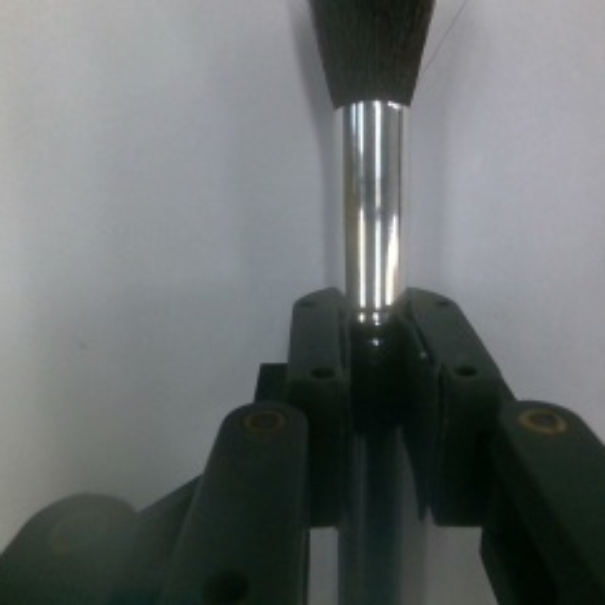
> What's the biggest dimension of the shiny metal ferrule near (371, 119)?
Around 3.4 cm
